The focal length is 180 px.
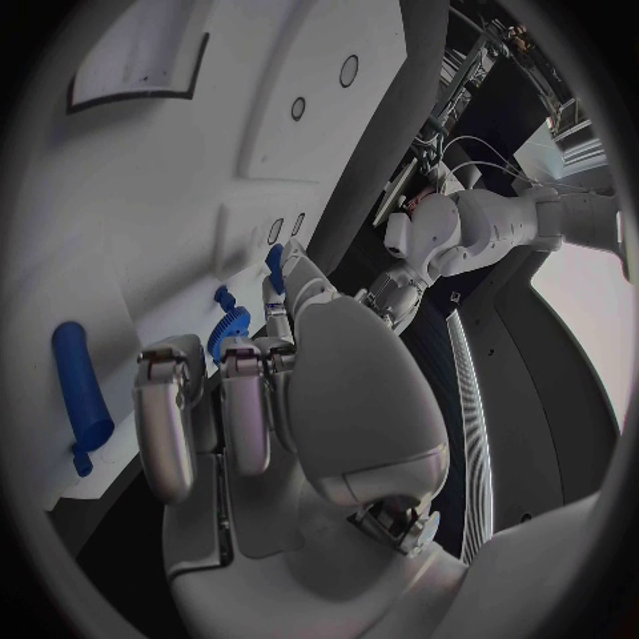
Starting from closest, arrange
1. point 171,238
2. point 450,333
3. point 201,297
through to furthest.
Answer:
1. point 171,238
2. point 201,297
3. point 450,333

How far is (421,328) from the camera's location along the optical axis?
1.836 metres

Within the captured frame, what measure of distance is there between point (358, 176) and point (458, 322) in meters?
3.099

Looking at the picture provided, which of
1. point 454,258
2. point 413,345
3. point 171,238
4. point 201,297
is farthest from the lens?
point 413,345

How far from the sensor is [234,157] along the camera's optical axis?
79 millimetres

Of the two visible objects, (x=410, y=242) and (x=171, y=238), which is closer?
(x=171, y=238)

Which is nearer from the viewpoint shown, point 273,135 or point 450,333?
point 273,135

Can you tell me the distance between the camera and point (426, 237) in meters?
0.226

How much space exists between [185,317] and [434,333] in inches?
100.60

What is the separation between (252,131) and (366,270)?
1.687 m

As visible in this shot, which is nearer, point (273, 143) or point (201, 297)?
point (273, 143)

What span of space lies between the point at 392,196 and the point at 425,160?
382mm

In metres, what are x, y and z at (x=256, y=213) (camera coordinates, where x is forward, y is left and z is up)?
(0.120, 0.044, 0.062)

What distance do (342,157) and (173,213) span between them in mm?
180

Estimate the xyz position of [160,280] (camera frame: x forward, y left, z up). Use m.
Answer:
(0.080, 0.090, 0.018)

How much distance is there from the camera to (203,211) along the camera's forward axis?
8.3cm

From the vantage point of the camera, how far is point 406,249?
245mm

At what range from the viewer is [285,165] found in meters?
0.109

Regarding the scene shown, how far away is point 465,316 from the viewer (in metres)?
2.282

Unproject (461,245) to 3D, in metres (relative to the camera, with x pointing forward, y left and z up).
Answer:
(0.217, -0.229, 0.092)

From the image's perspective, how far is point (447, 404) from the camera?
4.412 ft

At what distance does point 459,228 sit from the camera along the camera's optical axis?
0.203 metres

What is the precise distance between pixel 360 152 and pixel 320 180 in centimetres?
10.2
